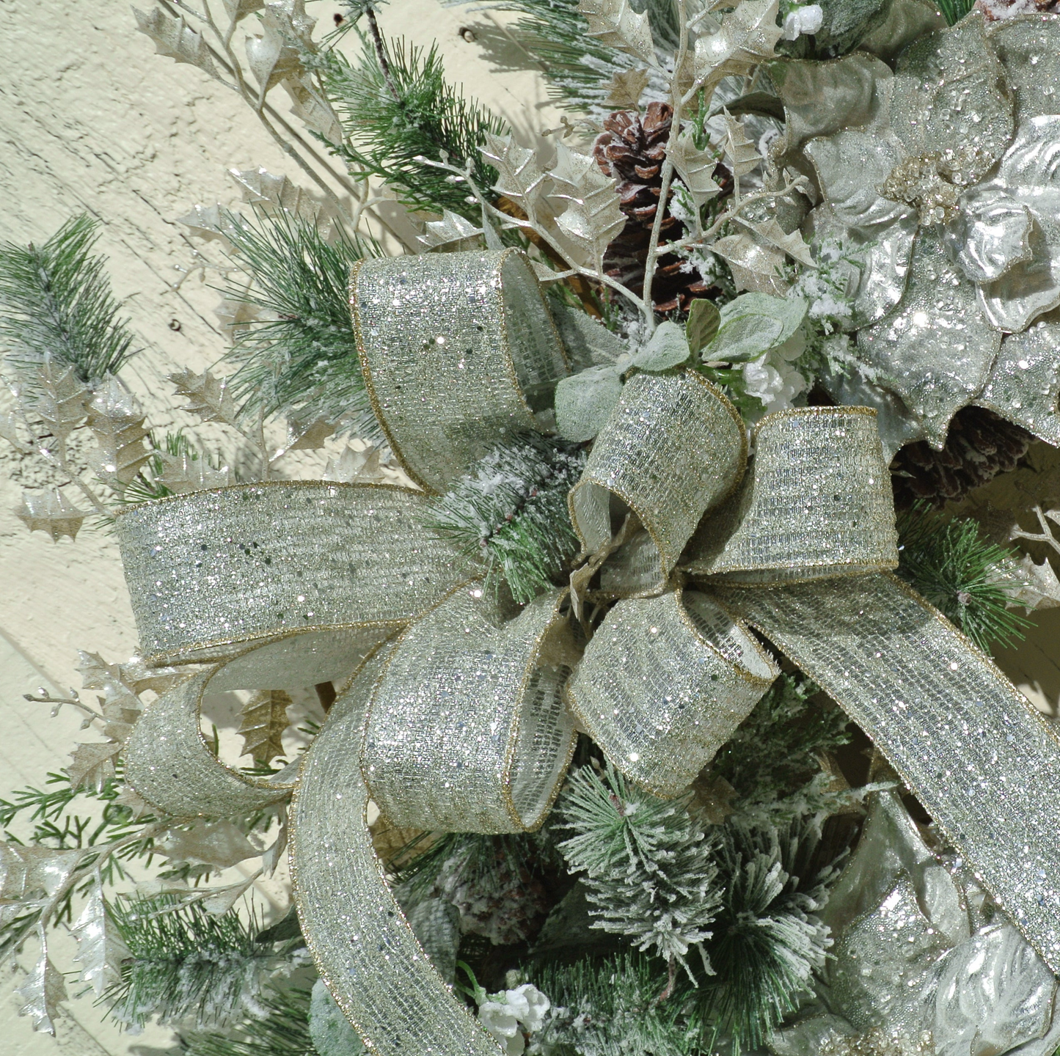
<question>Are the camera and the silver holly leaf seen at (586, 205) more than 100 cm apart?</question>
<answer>no</answer>
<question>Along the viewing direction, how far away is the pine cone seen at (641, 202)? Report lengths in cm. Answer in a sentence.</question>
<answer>It's roughly 59.4 cm from the lens.</answer>
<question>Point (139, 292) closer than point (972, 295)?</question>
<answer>no</answer>
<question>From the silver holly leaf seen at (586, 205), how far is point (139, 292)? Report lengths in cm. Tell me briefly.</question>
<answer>Around 26.0 cm, point to point.</answer>
